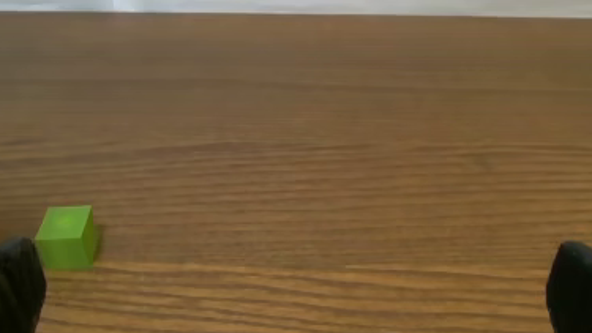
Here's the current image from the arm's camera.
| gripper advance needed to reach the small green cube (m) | 0.128 |
